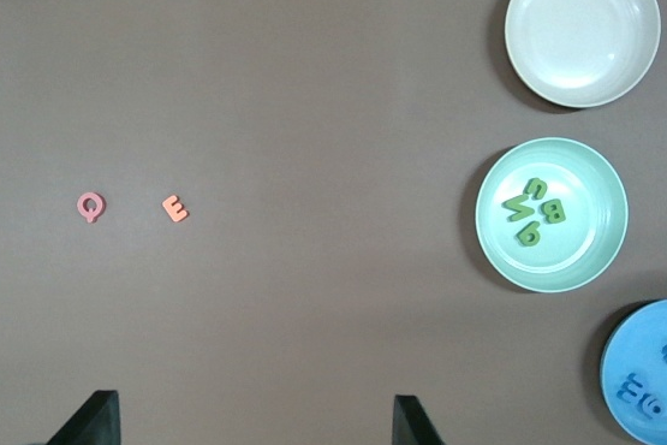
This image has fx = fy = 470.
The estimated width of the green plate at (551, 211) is 0.192 m.
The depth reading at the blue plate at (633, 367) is 0.615 m.
